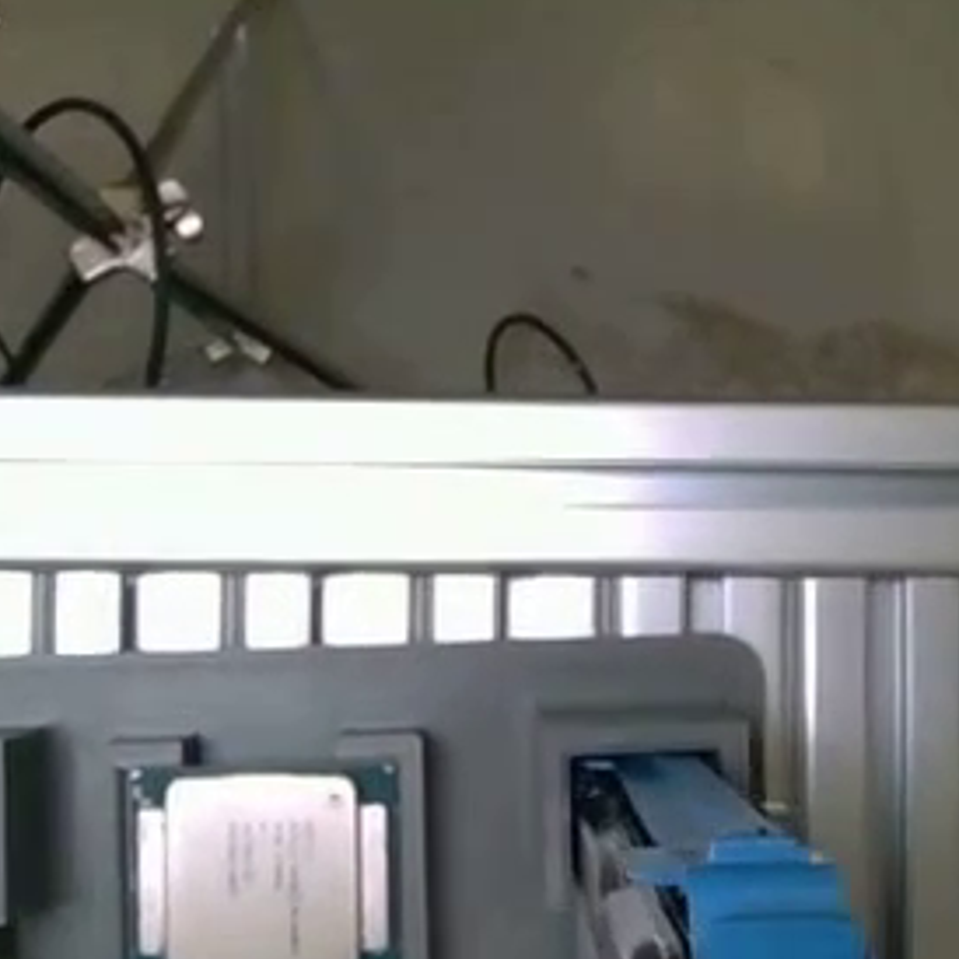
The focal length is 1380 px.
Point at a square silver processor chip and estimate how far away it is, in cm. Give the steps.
Location: (260, 845)
Endpoints: (166, 883), (358, 883)
Size in pixels = 358 − 166 = 192 px
Real size ≈ 3.8 cm
Distance = focal length × real size ÷ size in pixels = 1380 × 3.8 ÷ 192 = 27.3 cm
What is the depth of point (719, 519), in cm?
30.0
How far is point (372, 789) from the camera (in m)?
0.28
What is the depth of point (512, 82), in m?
1.17
